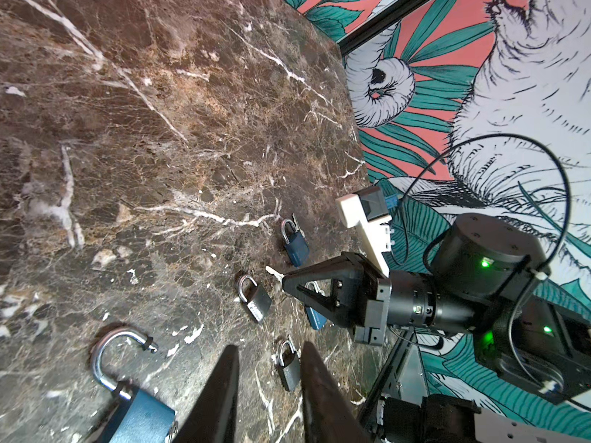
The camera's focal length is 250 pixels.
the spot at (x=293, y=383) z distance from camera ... 0.31 m
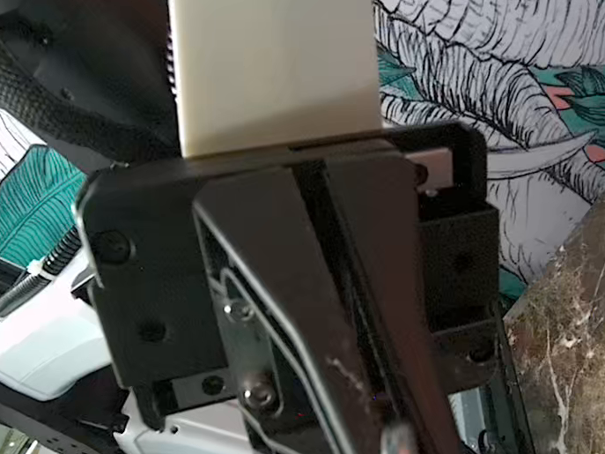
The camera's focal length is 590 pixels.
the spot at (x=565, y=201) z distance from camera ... 0.66 m
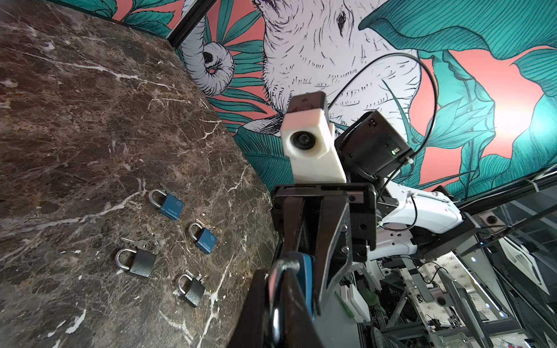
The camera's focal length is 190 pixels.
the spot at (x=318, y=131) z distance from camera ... 0.14 m
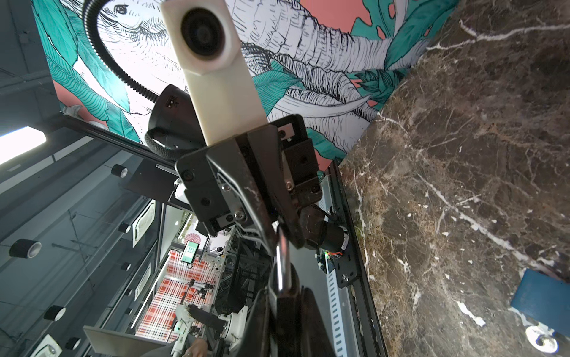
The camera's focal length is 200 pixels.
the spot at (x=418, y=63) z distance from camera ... 0.47 m
